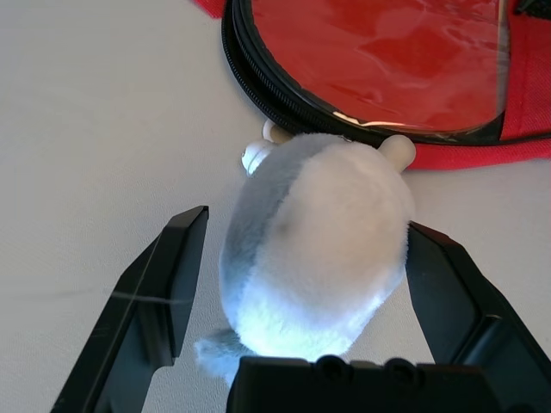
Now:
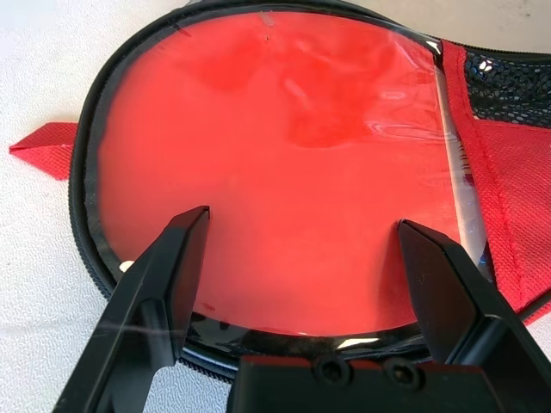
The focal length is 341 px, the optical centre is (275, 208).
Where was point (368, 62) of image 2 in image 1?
out of view
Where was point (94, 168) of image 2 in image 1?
out of view
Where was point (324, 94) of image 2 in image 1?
out of view
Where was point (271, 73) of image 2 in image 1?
out of view
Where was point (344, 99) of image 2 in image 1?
out of view
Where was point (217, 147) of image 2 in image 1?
out of view
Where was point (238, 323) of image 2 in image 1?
[326, 101]
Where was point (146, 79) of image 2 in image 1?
out of view
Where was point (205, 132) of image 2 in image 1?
out of view
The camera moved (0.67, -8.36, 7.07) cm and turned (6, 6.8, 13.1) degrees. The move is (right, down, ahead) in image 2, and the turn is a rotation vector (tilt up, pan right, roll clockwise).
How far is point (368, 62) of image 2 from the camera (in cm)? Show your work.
Match in image 1: out of view, so can't triangulate
Depth: about 16.6 cm
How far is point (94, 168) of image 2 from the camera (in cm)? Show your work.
Match in image 1: out of view, so can't triangulate
Depth: about 14.2 cm
